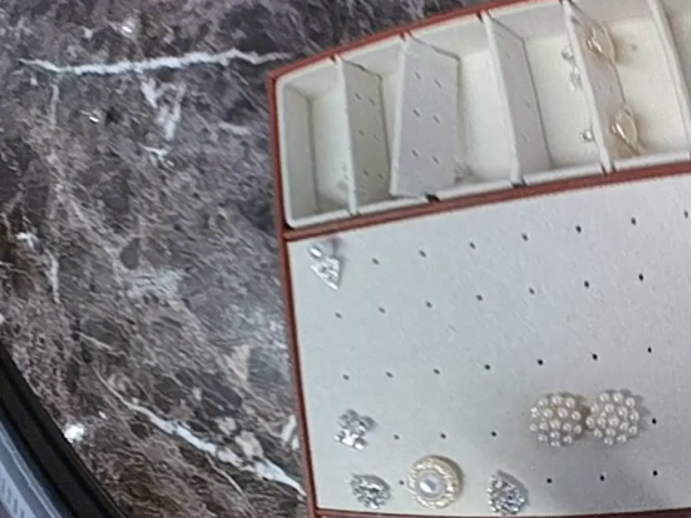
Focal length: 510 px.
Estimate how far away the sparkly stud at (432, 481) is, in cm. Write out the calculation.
Actual size: about 1.5 cm
Opposite edges: (408, 475), (459, 488)
Size in the image = sqrt((459 - 408)^2 + (488 - 475)^2) = 53 px
Depth = focal length * actual size / size in the image = 510 * 1.5 / 53 = 14.4 cm
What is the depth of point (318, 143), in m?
0.164
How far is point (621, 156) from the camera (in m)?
0.124
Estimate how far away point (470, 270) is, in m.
0.136
